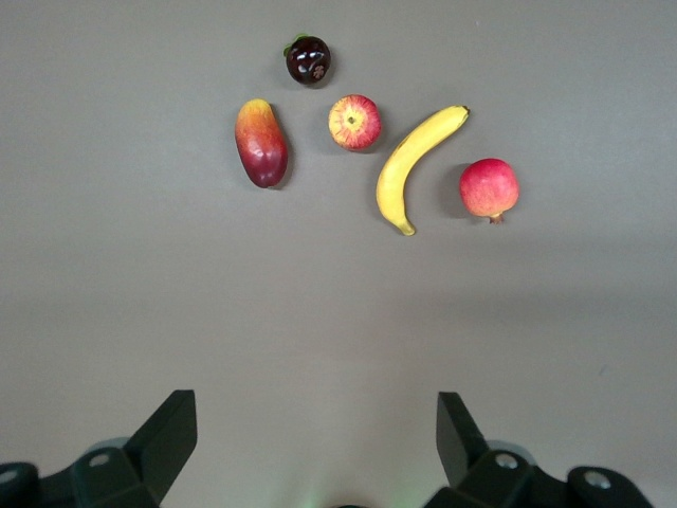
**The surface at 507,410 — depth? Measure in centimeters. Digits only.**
64.8

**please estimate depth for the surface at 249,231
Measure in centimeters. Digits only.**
63.7

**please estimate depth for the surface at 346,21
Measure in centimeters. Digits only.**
57.2

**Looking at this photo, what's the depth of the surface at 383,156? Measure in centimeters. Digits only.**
60.0

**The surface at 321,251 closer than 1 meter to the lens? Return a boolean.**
true

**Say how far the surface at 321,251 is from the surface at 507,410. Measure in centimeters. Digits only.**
38.8

